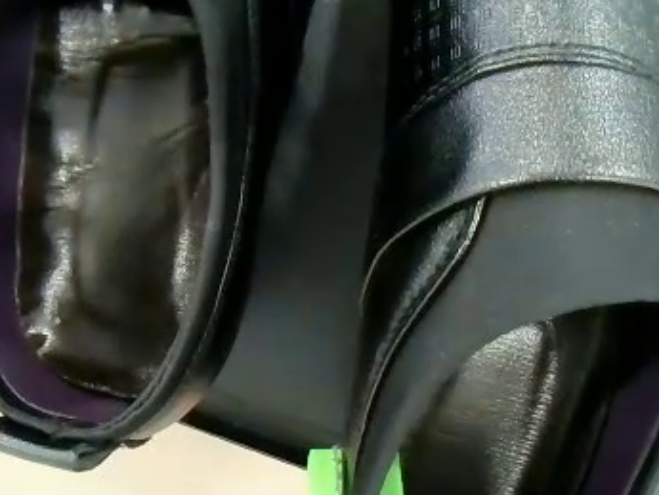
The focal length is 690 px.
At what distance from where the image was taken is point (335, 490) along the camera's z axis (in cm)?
12.9

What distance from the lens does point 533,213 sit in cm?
10.1

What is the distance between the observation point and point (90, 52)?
16.5cm

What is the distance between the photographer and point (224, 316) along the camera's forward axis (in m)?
0.146

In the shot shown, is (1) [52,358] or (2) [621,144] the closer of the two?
(2) [621,144]

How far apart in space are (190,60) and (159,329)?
7.0cm

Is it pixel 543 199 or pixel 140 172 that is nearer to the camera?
pixel 543 199

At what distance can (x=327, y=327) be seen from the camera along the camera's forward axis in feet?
0.676

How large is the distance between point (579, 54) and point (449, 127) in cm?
2.6

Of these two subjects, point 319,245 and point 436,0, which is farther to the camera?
point 319,245

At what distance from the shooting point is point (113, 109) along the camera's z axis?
170 mm

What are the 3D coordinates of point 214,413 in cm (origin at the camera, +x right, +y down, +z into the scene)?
(-3.7, 5.3, 21.4)

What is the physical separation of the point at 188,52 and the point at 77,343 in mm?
80

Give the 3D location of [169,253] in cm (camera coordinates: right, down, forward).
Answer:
(-4.1, 0.1, 17.3)

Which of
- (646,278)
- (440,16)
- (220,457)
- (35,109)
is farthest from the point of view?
(220,457)

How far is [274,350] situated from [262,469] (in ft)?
0.331

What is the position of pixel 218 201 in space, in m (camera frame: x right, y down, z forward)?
(-0.021, -0.009, 0.131)

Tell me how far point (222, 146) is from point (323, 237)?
0.076 meters

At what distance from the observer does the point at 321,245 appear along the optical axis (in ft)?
0.652

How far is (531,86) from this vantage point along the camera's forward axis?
0.355 ft

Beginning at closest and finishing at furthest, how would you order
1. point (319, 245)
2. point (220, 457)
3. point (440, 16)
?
point (440, 16), point (319, 245), point (220, 457)

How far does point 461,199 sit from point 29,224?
114 mm

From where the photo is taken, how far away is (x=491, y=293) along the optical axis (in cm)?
10.3
